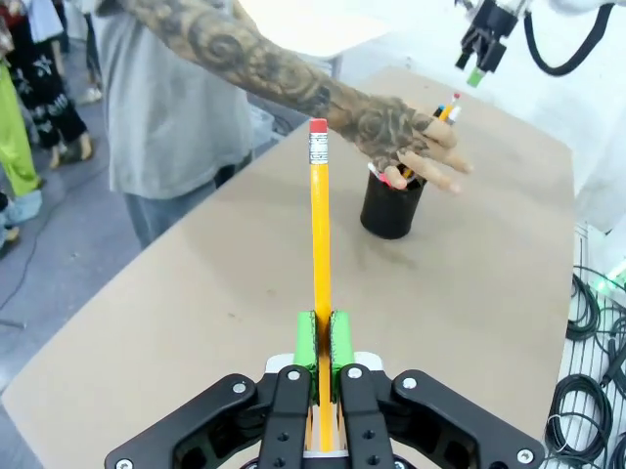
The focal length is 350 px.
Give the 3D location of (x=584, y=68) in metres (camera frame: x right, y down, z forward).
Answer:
(1.279, -0.805, 1.172)

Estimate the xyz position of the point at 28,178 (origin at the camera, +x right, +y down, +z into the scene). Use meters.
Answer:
(-1.780, -0.385, 1.693)

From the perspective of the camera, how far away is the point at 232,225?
515 mm

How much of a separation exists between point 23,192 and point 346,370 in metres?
2.475

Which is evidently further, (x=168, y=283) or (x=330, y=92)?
(x=168, y=283)

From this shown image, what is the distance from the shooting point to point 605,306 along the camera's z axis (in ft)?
2.047

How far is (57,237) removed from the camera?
63.72 inches

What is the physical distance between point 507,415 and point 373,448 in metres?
0.387

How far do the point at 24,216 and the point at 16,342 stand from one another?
2.920ft

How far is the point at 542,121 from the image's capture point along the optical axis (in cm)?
148.9

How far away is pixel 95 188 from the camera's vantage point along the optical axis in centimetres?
187.8

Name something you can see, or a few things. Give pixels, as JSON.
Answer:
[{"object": "yellow pencil", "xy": [319, 244]}]

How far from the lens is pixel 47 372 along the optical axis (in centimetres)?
33.8

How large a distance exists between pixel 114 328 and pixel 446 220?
51.5cm

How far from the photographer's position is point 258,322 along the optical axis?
16.44 inches

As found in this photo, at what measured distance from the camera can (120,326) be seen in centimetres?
39.5

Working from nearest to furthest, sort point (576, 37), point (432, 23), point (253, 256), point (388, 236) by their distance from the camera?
point (253, 256) → point (388, 236) → point (576, 37) → point (432, 23)

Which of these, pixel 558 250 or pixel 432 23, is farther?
pixel 432 23
